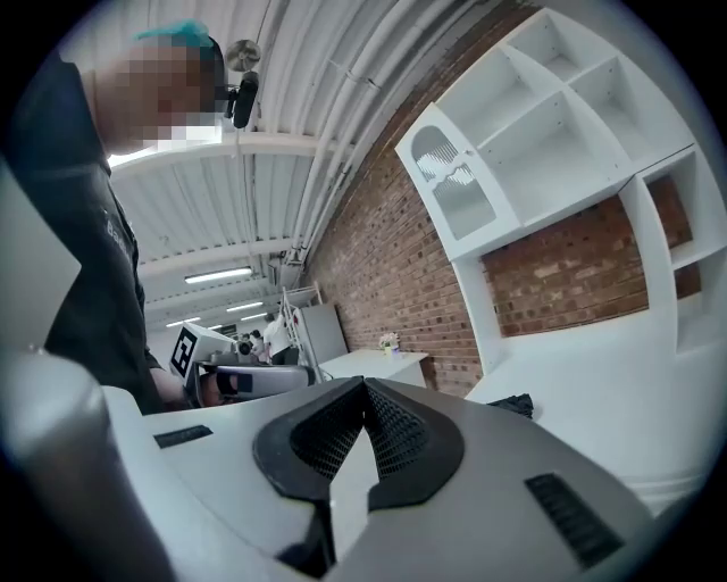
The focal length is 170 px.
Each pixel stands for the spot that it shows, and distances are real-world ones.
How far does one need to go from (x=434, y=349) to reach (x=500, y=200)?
3.483 feet

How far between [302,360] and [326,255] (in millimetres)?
1753

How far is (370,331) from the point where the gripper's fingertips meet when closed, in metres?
1.861

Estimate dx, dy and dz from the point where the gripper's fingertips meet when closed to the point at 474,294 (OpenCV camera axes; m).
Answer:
(0.466, -0.031, 0.554)

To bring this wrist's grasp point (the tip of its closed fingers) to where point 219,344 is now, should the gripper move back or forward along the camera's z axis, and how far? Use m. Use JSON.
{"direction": "forward", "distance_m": 0.069}

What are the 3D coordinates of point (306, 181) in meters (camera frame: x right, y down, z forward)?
(-0.752, -1.362, 1.886)

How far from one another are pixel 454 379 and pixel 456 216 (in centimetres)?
107.7

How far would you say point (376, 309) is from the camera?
5.721 feet

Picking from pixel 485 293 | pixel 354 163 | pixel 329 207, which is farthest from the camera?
pixel 329 207

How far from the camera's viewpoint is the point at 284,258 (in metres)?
3.246

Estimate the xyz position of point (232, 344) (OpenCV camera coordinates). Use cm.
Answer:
(-18.4, 7.6, 19.5)

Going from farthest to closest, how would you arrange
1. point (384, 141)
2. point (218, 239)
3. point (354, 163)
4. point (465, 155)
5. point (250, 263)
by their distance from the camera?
1. point (250, 263)
2. point (218, 239)
3. point (354, 163)
4. point (384, 141)
5. point (465, 155)

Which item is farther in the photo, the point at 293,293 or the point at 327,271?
the point at 293,293

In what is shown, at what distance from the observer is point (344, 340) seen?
257.8 centimetres

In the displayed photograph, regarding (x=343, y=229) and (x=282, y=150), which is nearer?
(x=282, y=150)

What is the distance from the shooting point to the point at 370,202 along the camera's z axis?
1.487 m

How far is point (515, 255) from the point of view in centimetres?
65.4

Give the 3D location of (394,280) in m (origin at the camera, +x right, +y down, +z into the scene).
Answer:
(0.242, -0.081, 1.435)

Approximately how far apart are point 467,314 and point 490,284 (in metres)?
0.233

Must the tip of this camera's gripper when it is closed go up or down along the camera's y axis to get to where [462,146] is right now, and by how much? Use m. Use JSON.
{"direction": "up", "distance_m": 0.577}

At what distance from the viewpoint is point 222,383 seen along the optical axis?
138mm

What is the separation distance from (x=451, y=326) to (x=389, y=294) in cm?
63.5

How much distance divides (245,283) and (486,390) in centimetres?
489.7

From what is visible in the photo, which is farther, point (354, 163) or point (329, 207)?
point (329, 207)

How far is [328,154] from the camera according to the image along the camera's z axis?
51.23 inches

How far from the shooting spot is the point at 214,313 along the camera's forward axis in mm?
3962

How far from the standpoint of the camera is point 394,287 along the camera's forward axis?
1452mm
